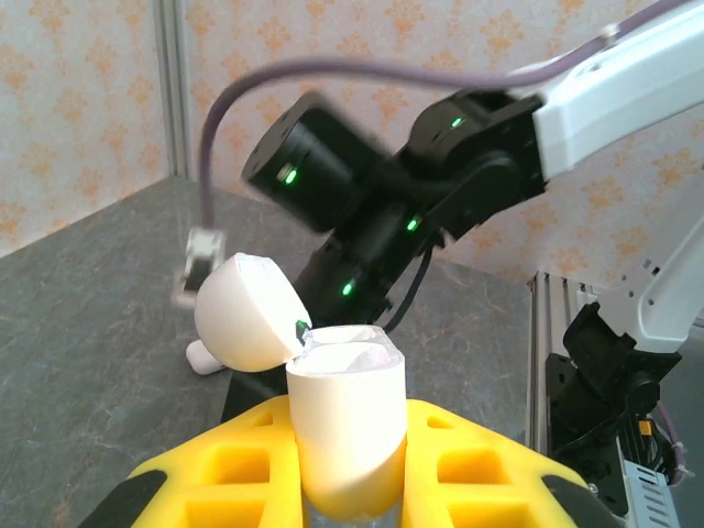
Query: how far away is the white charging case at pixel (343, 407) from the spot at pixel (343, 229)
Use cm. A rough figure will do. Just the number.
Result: 22
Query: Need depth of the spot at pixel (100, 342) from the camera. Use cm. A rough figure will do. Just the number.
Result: 49
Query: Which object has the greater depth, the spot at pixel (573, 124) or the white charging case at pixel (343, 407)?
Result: spot at pixel (573, 124)
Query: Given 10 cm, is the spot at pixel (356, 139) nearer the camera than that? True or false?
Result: False
